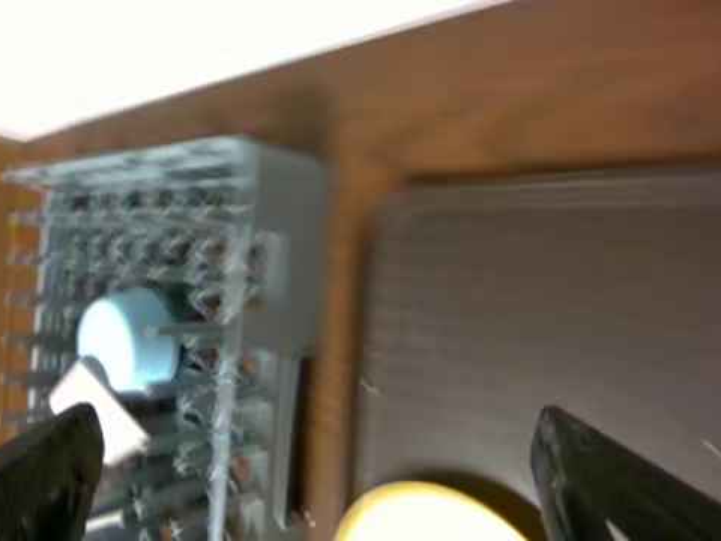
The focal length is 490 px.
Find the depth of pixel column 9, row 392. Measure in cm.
Roughly 78.1 centimeters.

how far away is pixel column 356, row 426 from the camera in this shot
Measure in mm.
Roughly 409 millimeters.

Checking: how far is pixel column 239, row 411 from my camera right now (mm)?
Roughly 363 millimeters.

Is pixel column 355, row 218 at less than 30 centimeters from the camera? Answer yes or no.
No.

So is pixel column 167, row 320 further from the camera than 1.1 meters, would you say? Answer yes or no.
No.

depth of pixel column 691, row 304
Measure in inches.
Roughly 11.7 inches.

